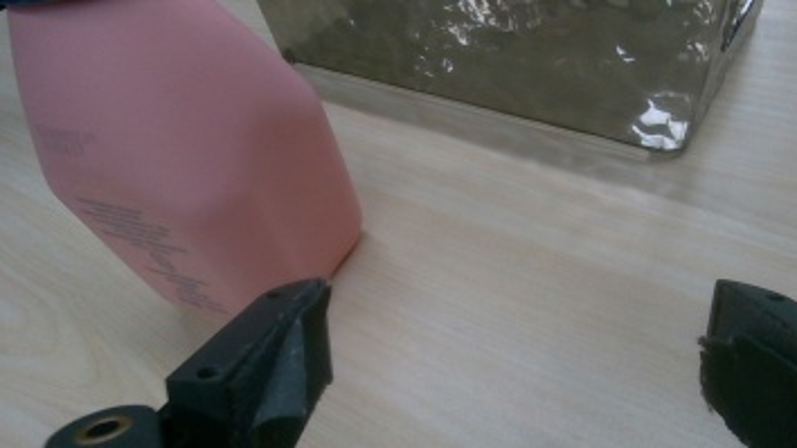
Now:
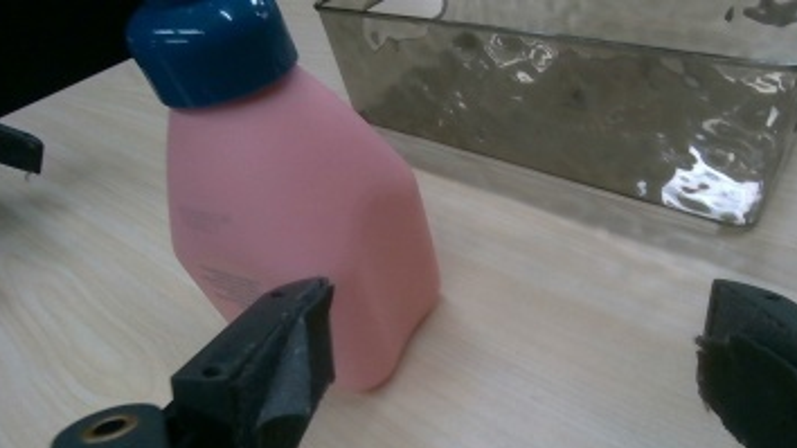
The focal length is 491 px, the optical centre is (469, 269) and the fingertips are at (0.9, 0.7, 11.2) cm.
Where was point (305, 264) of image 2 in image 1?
[189, 189]
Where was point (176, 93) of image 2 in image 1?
out of view
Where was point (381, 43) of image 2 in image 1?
out of view
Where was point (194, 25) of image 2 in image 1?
out of view
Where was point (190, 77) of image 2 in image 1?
out of view
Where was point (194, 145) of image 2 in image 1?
[44, 49]
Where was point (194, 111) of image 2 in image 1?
[39, 8]
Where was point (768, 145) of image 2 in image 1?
[698, 71]
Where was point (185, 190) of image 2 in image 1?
[41, 105]
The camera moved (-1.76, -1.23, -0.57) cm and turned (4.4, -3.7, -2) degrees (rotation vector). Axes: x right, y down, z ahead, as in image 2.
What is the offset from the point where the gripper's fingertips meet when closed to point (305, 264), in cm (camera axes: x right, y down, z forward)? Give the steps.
Same point in image 1: (189, 189)
Lens distortion: small
Corrected for the turn = (189, 189) rotated by (-4.4, 3.7, 2) degrees = (234, 221)
Parallax in x = 234 - 305 = -71 px
Pixels from centre = 234 - 469 = -235 px
Depth = (focal length × move right - pixels from centre × move ahead) / parallax = (491 × (-1.76) - (-235) × (-0.57)) / (-71) = (-864.16 - 133.95) / (-71) = -998.11 / (-71) = 14.1 cm
Right of the camera = (x - centre x) × depth / focal length = (305 - 469) × 14.1 / 491 = -4.7 cm
Down from the camera = (y - centre y) × depth / focal length = (264 - 269) × 14.1 / 491 = -0.1 cm
Offset = (right, down, depth) - fingertips = (-4.7, -0.1, 14.1) - (0.9, 0.7, 11.2) = (-5.6, -0.8, 2.9) cm
Would closing now pinch that exact spot? no
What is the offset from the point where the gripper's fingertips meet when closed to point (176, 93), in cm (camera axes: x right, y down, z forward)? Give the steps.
Same point in image 1: out of view, so can't triangulate
Estimated depth ≈ 12.0 cm
Right of the camera = (x - centre x) × depth / focal length = (176 - 469) × 12.0 / 491 = -7.2 cm
Down from the camera = (y - centre y) × depth / focal length = (93 - 269) × 12.0 / 491 = -4.3 cm
Offset = (right, down, depth) - fingertips = (-7.2, -4.3, 12.0) - (0.9, 0.7, 11.2) = (-8.1, -5.0, 0.8) cm
Would closing now pinch that exact spot? no
